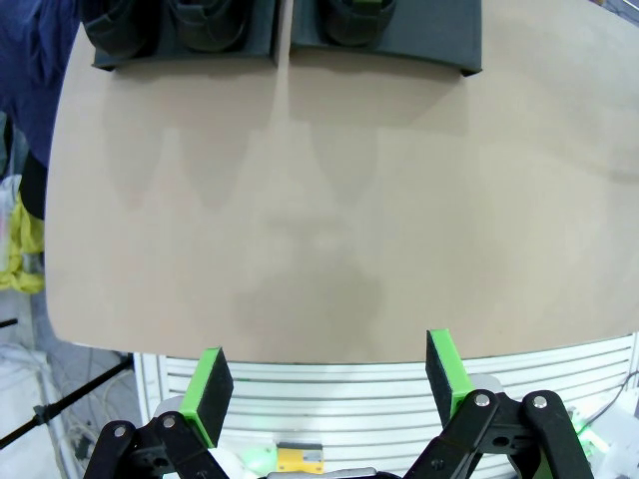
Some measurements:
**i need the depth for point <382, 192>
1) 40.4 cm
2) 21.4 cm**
1

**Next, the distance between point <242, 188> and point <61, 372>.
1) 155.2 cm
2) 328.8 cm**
1

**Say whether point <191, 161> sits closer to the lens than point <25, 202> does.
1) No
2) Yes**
2

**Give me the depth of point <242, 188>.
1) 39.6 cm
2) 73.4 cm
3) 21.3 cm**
1

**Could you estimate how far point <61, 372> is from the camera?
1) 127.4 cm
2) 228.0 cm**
1

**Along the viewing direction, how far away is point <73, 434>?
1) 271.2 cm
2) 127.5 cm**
2

